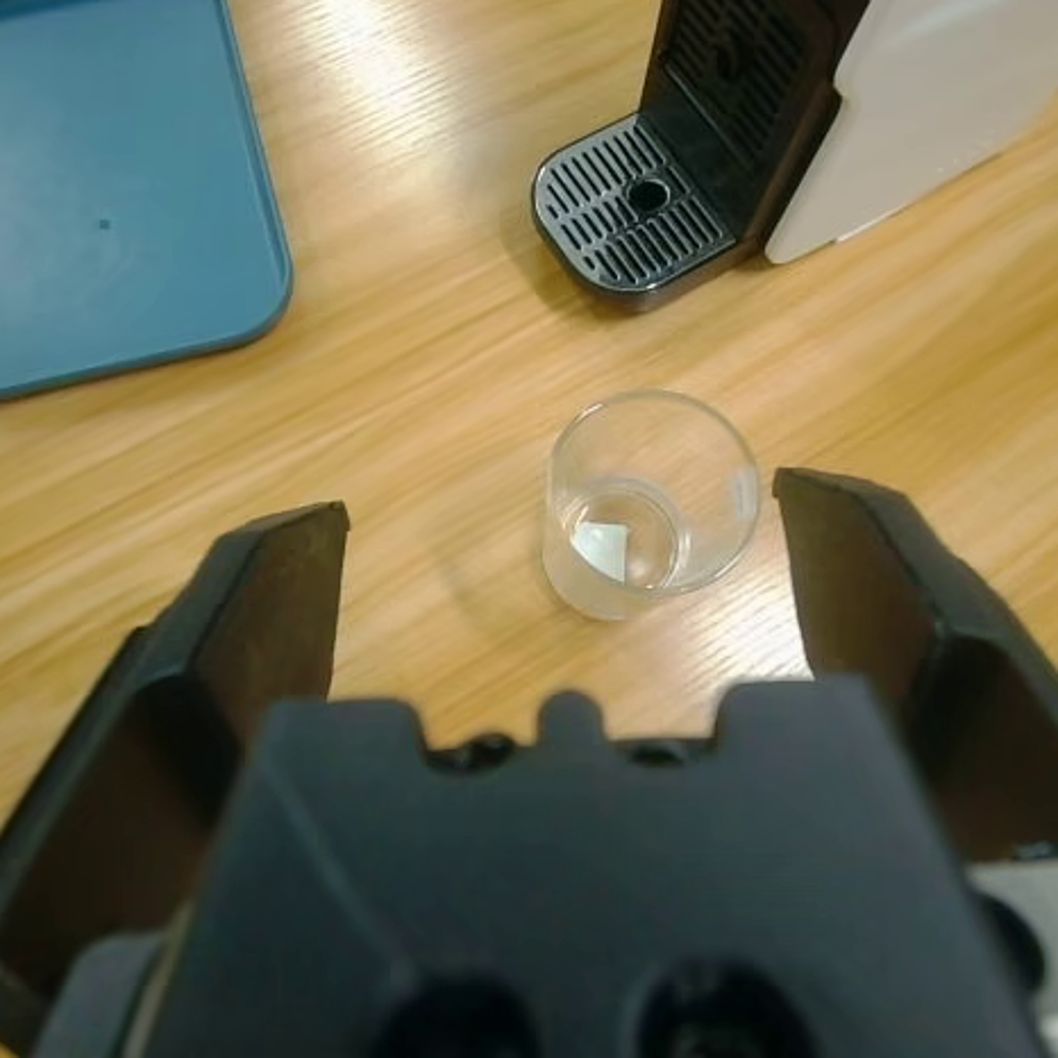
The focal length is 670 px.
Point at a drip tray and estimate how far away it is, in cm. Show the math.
Pixel: (623, 216)
Endpoints: (571, 146), (675, 282)
Span in pixels = sqrt((675 - 571)**2 + (282 - 146)**2) = 171 px
True span ~ 8.3 cm
Distance from the camera = focal length * true span / span in pixels = 670 * 8.3 / 171 = 32.5 cm
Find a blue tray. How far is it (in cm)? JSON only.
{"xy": [85, 212], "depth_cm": 31.4}
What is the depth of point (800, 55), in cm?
23.3
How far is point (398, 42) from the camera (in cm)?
35.2
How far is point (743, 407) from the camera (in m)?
0.319
